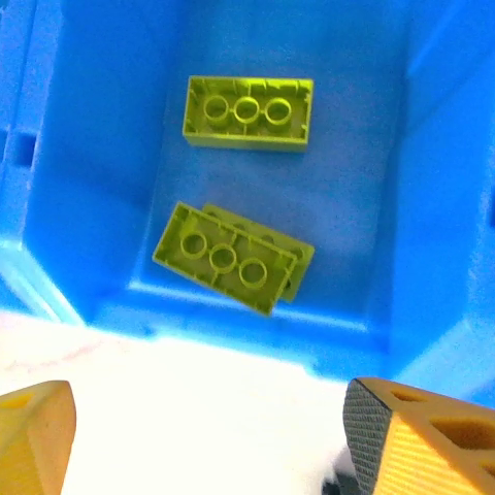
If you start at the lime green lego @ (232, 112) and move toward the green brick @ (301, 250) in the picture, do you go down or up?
down
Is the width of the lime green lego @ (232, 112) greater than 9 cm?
no
